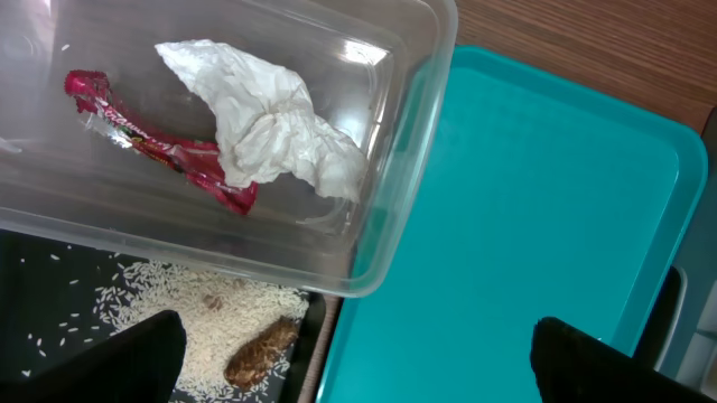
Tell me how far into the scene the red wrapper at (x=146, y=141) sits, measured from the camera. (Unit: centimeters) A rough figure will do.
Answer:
24
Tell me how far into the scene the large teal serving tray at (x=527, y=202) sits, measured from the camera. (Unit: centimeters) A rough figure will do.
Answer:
34
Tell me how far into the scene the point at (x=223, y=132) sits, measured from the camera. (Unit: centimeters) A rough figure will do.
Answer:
26
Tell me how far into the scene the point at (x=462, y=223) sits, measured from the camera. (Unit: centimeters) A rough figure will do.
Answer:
33
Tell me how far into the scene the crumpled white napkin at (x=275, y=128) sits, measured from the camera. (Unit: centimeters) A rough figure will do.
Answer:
26
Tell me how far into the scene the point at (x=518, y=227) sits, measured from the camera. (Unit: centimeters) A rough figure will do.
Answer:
34
